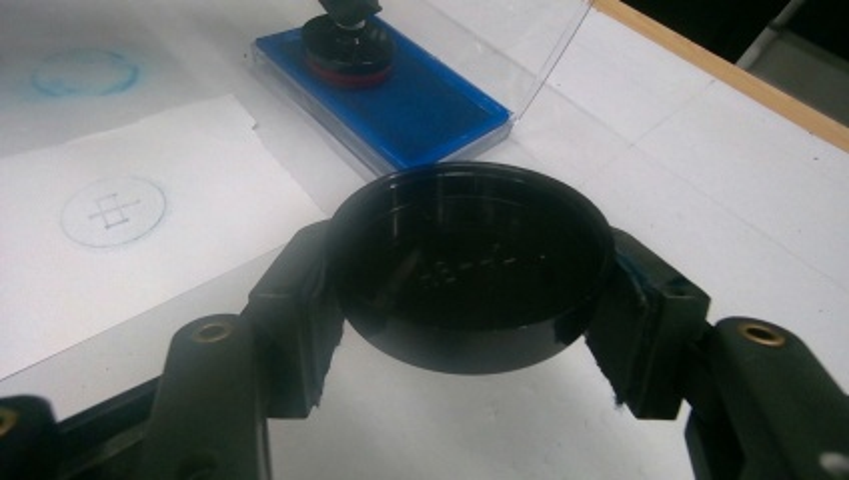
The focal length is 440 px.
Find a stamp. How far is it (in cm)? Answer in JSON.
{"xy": [345, 47], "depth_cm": 23.3}
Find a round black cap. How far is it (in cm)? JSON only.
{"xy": [471, 265], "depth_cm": 10.1}
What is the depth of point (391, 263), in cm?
10.2
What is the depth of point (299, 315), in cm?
7.0
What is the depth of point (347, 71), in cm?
23.5
